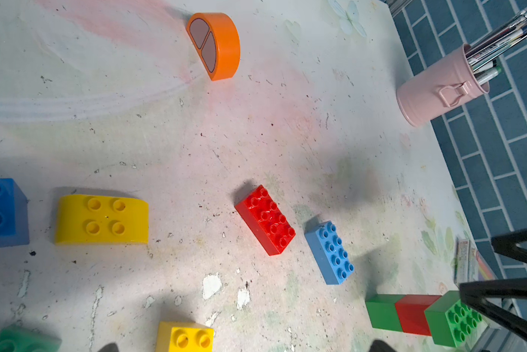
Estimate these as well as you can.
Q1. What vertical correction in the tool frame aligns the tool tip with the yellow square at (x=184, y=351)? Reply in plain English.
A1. The up/down offset of the yellow square at (x=184, y=351) from the tool axis, in the gripper's frame, is 7.3 cm down.

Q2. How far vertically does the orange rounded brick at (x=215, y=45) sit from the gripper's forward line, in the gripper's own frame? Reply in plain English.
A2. The gripper's vertical error to the orange rounded brick at (x=215, y=45), expressed in its own frame, is 10.6 cm up.

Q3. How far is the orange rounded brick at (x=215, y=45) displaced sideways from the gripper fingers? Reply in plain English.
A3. With respect to the gripper tips, the lateral displacement of the orange rounded brick at (x=215, y=45) is 3.0 cm left.

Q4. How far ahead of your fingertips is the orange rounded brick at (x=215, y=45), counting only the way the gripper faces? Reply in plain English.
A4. Ignoring sideways offset, the orange rounded brick at (x=215, y=45) is ahead of the fingertips along the tool axis by 24.3 cm.

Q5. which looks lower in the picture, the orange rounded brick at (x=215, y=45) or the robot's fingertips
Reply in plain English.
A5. In the picture, the robot's fingertips appear lower than the orange rounded brick at (x=215, y=45).

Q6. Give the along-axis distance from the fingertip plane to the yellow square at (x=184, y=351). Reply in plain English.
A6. Measured along the approach axis, the fingertips are short of the yellow square at (x=184, y=351) by 4.8 cm.

